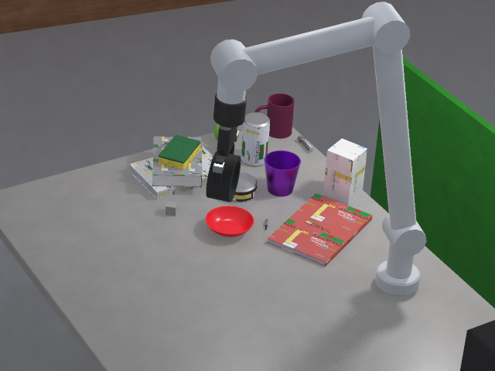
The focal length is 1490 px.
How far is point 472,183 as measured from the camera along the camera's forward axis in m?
3.821

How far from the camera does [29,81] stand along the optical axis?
5.709 metres

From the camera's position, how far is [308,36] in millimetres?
2888

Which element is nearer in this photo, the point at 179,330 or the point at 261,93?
the point at 179,330

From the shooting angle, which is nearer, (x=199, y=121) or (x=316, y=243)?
(x=316, y=243)

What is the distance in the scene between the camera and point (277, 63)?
287.6cm

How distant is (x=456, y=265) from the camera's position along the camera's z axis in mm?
3980

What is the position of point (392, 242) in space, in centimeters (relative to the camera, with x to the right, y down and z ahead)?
(31.3, 12.3, 322.1)

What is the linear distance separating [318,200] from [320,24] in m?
2.757

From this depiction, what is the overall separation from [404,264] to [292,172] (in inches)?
16.53

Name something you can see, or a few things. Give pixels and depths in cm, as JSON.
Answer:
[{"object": "can", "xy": [255, 139], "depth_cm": 364.5}, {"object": "block", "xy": [171, 208], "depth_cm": 348.9}]

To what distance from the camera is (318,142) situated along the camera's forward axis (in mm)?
5457

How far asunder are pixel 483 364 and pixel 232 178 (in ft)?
2.364

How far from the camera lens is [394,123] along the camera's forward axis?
3.042 metres

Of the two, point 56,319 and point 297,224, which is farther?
point 56,319

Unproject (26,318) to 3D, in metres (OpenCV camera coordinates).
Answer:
(-0.673, 0.404, 4.540)

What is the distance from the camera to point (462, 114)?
3783 millimetres

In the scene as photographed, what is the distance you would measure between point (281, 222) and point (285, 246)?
0.106 metres
